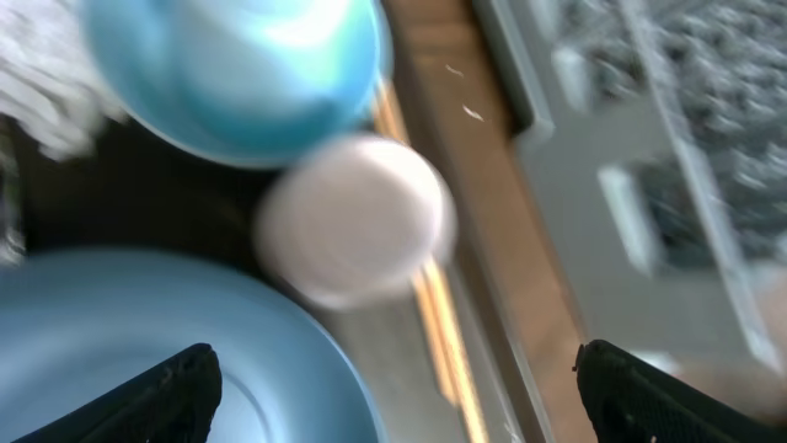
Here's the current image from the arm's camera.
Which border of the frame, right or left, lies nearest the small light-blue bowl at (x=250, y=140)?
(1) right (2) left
(2)
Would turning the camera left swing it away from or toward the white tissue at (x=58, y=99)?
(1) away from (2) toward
(2)
